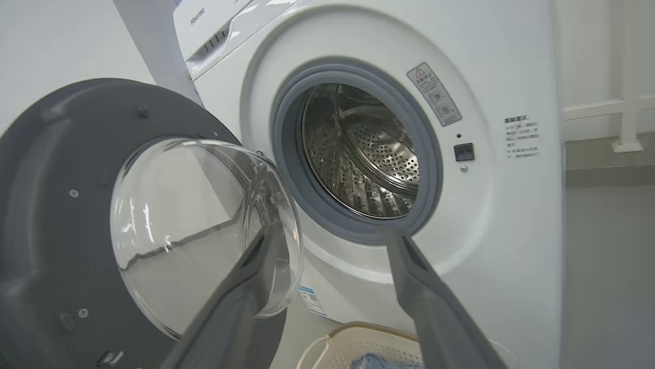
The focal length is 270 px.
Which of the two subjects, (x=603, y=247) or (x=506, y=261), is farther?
(x=603, y=247)

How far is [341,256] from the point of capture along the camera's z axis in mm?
563

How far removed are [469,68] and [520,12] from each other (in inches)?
2.22

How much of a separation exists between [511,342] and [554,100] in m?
0.356

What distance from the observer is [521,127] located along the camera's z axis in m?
0.263

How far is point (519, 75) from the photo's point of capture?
24.5 cm

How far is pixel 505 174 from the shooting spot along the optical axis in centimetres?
29.3

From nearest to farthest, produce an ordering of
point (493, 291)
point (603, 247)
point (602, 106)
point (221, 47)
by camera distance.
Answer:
point (493, 291) < point (221, 47) < point (603, 247) < point (602, 106)

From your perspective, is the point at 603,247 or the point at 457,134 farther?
the point at 603,247

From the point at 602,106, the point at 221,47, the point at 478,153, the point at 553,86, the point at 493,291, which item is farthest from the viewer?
the point at 602,106

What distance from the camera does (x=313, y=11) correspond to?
340 mm

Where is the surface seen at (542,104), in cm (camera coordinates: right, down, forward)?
(19.5, -7.3, 24.5)

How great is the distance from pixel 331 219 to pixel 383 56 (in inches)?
12.36

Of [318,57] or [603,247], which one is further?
[603,247]

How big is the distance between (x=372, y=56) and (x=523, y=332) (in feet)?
1.401

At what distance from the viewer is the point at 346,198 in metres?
0.578

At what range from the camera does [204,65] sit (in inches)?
20.27

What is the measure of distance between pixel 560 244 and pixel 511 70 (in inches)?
7.72

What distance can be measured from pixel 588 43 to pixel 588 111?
0.676 feet

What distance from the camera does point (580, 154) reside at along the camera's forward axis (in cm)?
88.1

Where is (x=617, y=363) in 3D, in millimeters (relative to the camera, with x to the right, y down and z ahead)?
(486, 299, 427)

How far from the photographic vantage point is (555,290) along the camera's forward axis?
320mm

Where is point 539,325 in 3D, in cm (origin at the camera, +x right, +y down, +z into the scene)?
(28.4, 18.8, 35.5)
